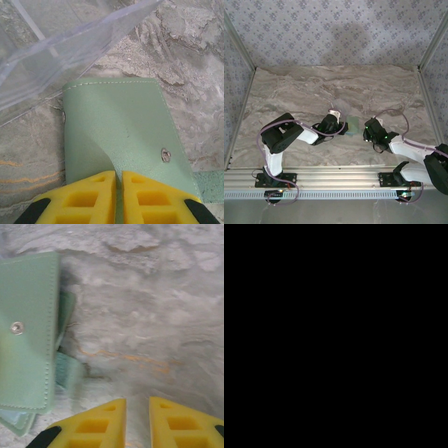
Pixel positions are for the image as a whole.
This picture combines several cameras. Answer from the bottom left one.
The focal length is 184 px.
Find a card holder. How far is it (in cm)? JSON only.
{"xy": [25, 318], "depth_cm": 12.4}
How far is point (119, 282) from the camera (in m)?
0.125
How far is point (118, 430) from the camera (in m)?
0.064
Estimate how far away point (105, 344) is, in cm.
12.2
